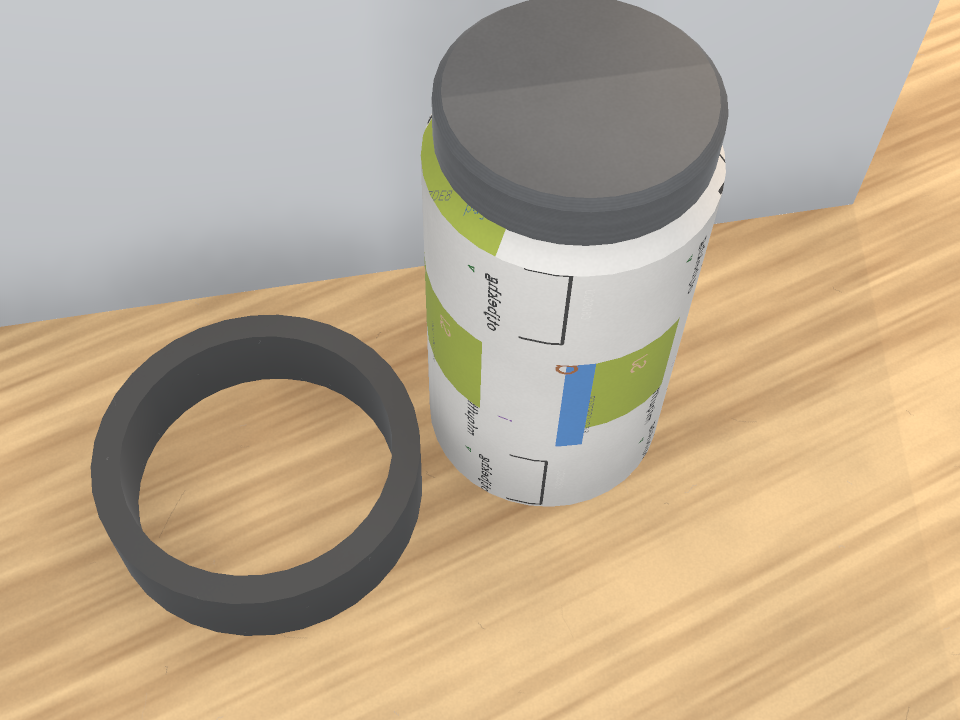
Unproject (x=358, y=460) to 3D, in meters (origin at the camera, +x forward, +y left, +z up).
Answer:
(0.367, 0.037, -0.030)

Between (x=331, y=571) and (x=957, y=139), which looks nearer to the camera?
(x=331, y=571)

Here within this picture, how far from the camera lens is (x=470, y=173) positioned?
0.250 meters

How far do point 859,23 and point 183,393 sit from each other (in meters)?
0.227

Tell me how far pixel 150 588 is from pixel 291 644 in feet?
0.136

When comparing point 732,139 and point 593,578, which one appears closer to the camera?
point 593,578

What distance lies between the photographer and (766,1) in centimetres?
33.6

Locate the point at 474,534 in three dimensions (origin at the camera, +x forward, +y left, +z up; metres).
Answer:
(0.354, 0.002, -0.051)

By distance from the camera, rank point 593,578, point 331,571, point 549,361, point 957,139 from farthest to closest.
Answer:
point 957,139
point 593,578
point 331,571
point 549,361

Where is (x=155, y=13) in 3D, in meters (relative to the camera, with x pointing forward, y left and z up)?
(0.300, 0.080, 0.085)

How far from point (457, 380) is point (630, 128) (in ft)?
0.296

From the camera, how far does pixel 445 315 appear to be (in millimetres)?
299

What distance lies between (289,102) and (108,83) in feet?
0.156

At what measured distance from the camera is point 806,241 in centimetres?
41.5

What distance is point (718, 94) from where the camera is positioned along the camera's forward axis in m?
0.260

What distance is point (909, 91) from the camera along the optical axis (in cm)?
45.4

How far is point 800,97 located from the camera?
37.2 centimetres

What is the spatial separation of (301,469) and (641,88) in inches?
6.46

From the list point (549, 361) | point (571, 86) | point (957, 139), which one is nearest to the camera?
point (571, 86)

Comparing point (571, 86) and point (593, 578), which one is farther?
point (593, 578)

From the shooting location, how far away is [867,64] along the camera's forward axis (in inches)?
14.38

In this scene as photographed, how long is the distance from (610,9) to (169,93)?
12.2cm

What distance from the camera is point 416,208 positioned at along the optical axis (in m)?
0.381
